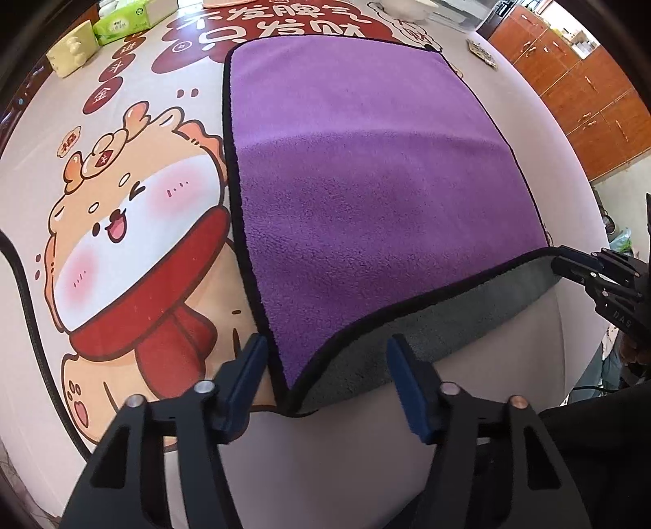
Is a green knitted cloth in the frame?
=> no
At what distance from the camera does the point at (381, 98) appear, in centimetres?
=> 17.3 cm from the camera.
